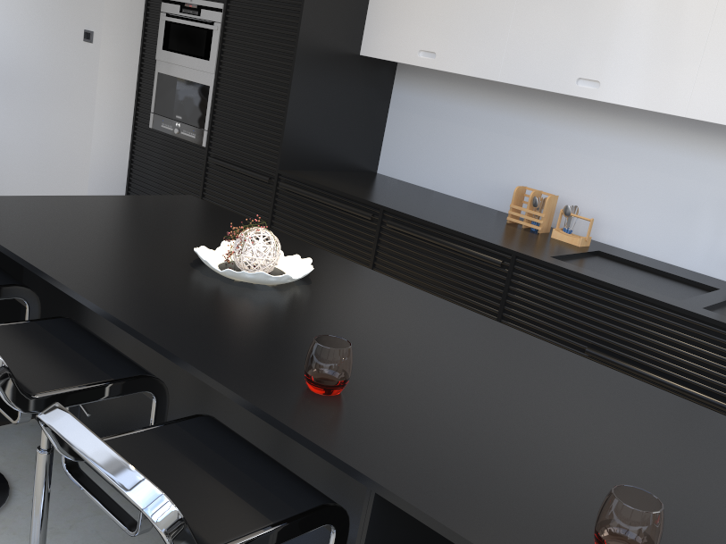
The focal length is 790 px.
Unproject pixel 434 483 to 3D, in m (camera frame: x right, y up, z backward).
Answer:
(0.12, -0.36, -1.33)

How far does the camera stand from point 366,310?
7.14 feet

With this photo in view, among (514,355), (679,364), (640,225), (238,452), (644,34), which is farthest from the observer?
(640,225)

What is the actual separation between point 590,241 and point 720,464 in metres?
2.37

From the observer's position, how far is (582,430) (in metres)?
1.66

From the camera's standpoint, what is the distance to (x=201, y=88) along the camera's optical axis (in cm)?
465

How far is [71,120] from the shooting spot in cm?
512

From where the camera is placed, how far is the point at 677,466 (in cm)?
157

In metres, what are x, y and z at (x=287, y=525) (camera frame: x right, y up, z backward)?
(-0.13, -0.43, -1.34)

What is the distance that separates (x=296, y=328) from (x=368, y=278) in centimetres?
60

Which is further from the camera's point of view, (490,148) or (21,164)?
(21,164)

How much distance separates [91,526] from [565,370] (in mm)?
1508

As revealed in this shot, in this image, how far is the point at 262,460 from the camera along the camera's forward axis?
153cm

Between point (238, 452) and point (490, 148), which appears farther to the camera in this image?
point (490, 148)

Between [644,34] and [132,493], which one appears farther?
[644,34]

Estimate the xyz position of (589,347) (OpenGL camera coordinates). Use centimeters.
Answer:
(91, -30, -316)

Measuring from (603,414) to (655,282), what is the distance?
1.74 metres

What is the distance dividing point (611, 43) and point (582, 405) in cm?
221

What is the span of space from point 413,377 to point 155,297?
68cm

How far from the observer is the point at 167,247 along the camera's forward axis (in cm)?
241

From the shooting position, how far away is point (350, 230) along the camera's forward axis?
3967 millimetres

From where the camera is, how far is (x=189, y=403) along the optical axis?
218cm

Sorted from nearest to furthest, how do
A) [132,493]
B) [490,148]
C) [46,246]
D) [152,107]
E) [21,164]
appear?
[132,493], [46,246], [490,148], [152,107], [21,164]
